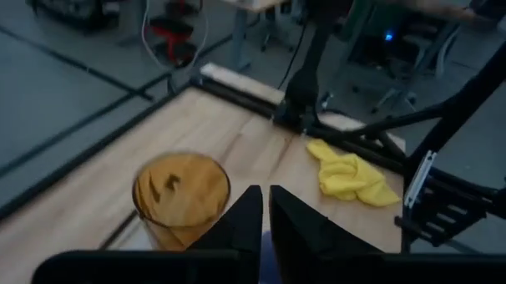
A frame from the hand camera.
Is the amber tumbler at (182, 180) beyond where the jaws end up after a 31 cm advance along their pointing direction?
nope

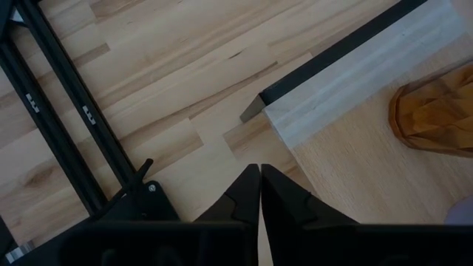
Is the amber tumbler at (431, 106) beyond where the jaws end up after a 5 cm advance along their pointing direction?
yep

